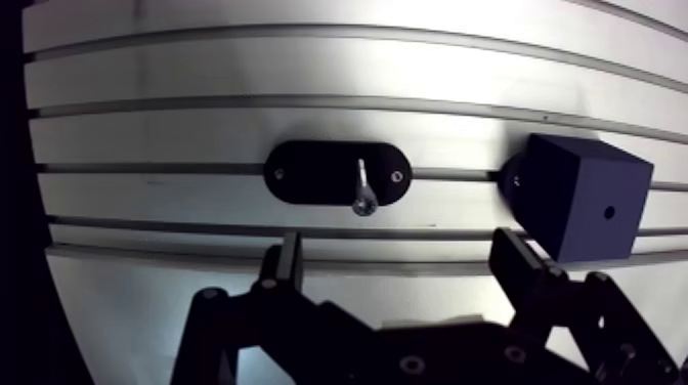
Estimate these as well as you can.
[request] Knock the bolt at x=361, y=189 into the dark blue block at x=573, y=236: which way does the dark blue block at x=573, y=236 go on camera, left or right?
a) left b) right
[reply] b
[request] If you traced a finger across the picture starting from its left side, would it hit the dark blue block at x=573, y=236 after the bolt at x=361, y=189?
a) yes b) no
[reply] a
